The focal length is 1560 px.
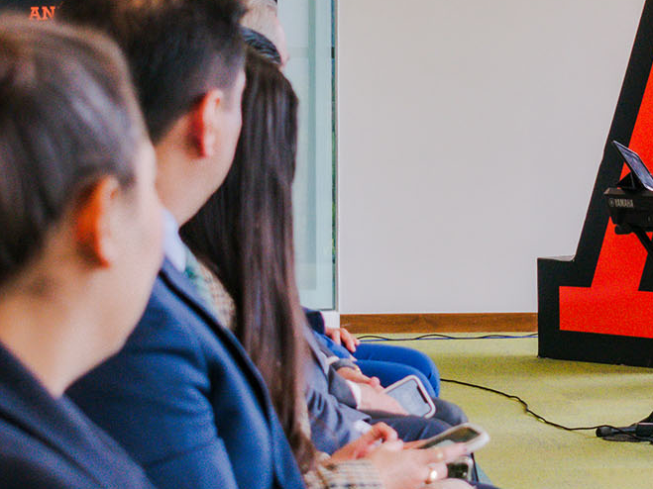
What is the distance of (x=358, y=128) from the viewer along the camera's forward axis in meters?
8.25

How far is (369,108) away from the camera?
825 centimetres

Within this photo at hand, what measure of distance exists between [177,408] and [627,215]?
13.5 feet

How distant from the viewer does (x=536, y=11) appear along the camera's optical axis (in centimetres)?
811

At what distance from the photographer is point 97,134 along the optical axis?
3.26 feet

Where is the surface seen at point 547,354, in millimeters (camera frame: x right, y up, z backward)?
(1036, -519, -7268)

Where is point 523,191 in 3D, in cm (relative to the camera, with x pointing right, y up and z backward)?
(104, 28, -821)

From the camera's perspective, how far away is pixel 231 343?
59.2 inches

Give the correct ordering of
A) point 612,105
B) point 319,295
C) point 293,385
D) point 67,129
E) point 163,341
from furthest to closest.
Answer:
point 612,105 → point 319,295 → point 293,385 → point 163,341 → point 67,129

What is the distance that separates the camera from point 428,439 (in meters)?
2.47

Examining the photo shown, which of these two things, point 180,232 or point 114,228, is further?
point 180,232

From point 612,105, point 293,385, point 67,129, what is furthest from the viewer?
point 612,105

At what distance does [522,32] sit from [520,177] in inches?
30.0

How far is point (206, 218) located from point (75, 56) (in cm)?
105

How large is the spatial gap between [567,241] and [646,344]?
4.74 ft

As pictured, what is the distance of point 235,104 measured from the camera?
1.70m

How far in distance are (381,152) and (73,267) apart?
7280 millimetres

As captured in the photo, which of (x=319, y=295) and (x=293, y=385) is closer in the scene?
(x=293, y=385)

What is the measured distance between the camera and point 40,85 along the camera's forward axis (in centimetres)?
97

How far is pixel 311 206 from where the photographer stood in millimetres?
6585

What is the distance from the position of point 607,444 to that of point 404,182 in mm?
3165

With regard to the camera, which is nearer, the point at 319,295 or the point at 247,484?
the point at 247,484

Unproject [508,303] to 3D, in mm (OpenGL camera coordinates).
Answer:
(972, -314, -8276)
